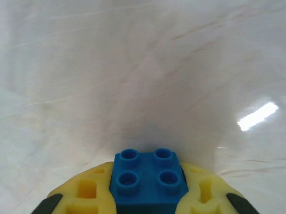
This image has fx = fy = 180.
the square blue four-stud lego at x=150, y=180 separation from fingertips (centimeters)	2.0
